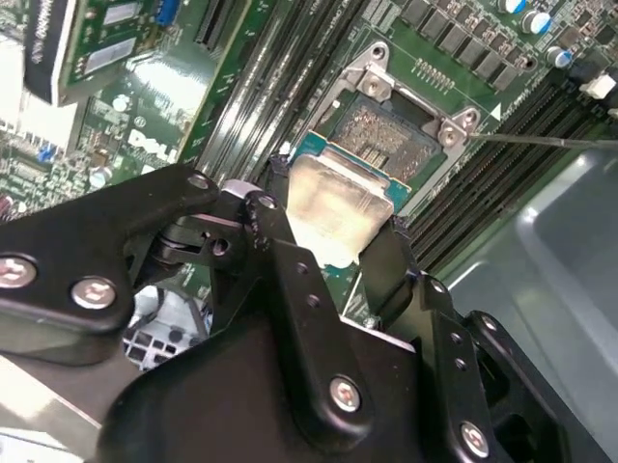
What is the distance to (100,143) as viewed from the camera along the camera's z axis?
0.646ft

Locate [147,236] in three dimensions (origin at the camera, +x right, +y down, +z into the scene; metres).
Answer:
(-0.036, 0.002, 0.085)

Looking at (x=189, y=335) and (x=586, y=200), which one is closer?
(x=586, y=200)

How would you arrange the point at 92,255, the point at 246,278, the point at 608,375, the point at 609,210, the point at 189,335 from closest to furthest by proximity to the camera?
the point at 92,255, the point at 246,278, the point at 608,375, the point at 609,210, the point at 189,335

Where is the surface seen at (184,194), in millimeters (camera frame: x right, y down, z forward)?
(-31, -9, 97)

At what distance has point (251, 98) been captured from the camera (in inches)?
7.12

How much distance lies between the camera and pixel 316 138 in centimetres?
13.4

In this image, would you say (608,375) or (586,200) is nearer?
(608,375)

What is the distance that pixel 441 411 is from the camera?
0.070 meters

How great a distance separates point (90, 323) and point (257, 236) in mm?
48

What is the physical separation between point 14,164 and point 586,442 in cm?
26.4

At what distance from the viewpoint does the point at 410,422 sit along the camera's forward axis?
0.072 m

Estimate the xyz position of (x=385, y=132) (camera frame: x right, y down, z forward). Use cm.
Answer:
(3.9, -4.8, 18.8)

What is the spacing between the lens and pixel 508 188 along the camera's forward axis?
20.7cm

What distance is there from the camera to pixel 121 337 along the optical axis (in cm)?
6.2

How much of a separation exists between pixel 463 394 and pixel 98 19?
0.136 metres

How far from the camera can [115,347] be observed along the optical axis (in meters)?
0.062

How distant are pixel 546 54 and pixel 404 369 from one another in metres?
0.162

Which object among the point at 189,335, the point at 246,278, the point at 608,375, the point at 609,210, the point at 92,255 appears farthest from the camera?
the point at 189,335

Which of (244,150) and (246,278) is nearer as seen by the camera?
(246,278)

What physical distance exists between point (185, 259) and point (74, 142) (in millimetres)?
140

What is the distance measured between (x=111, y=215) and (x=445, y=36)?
0.154 m

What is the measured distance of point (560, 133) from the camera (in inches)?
7.37
